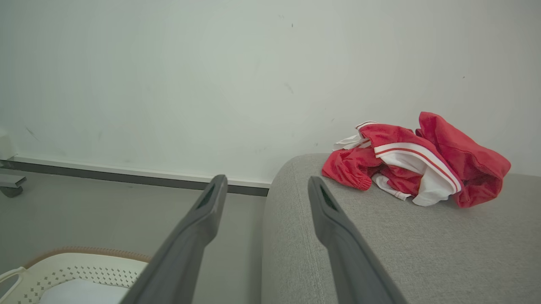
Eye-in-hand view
Question: Could you tell me the width of the red cloth at (352, 165) (cm)? No need to be exact.
Answer: around 8 centimeters

Question: Ranking the basket at (104, 266) and the red cloth at (352, 165) by distance from the camera, which comes out farther?
Answer: the basket

Question: Estimate the true distance between the red cloth at (352, 165) and the basket at (104, 266). [cm] No need to be exact.
Answer: around 53 centimeters

